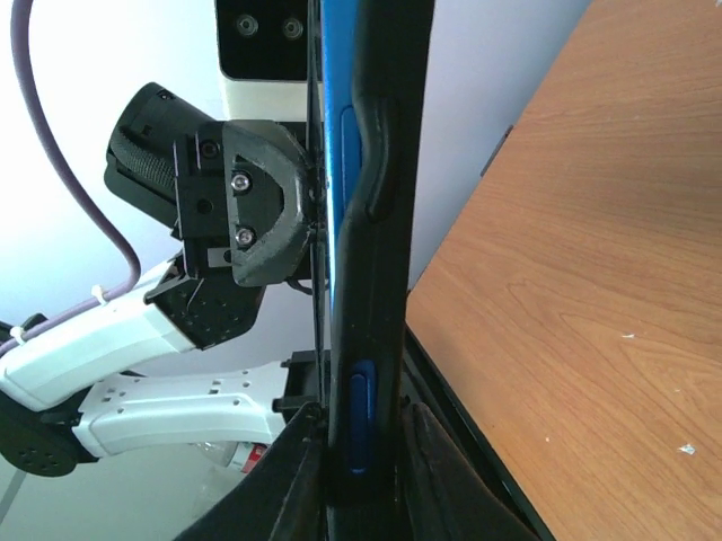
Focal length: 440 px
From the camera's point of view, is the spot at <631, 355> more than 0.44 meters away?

No.

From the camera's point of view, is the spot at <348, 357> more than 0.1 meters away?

No.

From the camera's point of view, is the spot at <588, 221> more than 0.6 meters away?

No.

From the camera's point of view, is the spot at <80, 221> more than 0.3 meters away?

Yes.

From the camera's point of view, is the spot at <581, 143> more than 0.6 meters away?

No.

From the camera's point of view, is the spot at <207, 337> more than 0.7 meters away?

No.

